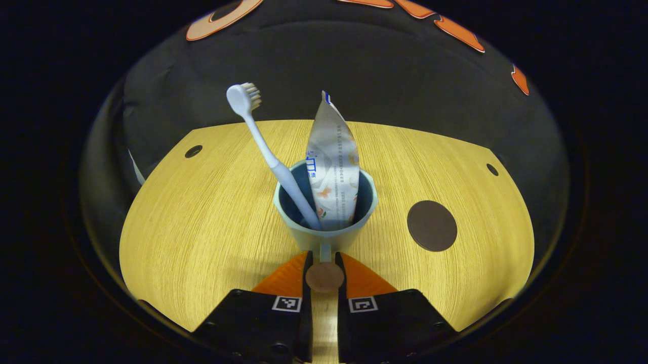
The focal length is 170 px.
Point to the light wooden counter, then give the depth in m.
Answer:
(202, 227), 0.211 m

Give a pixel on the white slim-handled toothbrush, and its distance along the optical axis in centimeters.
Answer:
(268, 156), 11.5 centimeters

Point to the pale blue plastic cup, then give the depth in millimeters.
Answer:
(325, 239), 119 millimeters

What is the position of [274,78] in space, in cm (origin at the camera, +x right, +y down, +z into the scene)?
(-11.6, -28.8, 29.3)

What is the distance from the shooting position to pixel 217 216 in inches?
8.96

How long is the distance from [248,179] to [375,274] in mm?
274

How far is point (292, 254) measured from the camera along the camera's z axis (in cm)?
19.4

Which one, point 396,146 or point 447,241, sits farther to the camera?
point 396,146

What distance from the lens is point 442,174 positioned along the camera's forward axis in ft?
0.967

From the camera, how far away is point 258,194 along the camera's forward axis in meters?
0.260

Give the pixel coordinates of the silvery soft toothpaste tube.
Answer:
(331, 167)

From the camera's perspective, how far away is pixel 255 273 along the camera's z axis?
0.561 ft

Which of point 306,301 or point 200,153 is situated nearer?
point 306,301

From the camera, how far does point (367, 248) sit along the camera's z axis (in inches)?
7.70

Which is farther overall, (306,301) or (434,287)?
(434,287)

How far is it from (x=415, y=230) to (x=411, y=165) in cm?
16.9

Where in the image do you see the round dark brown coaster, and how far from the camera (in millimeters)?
(432,225), 212 millimeters

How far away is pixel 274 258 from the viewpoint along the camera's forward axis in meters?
0.189

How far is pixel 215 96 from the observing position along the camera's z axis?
320 millimetres

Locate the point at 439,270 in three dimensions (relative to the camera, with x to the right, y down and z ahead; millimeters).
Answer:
(173, 143, 160)

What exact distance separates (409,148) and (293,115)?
1.045 ft

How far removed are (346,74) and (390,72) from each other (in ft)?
0.333
